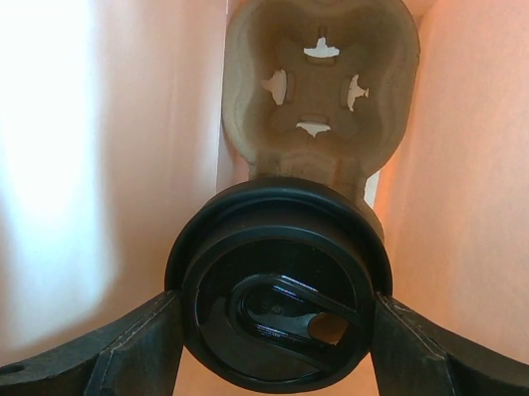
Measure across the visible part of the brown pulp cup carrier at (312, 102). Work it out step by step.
Real size ≈ 9.8 cm
Opposite edges: (222, 97), (408, 109)
Size in pixels = sqrt((408 - 222)^2 + (109 - 97)^2) = 186 px
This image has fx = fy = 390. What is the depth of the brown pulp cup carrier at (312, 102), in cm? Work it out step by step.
Distance from the camera = focal length * real size / size in pixels = 390 * 9.8 / 186 = 20.5 cm
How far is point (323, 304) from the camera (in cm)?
13.4
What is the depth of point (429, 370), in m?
0.089
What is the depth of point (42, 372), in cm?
7.2
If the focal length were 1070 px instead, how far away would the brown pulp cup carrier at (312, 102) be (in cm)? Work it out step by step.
Distance from the camera = focal length * real size / size in pixels = 1070 * 9.8 / 186 = 56.4 cm
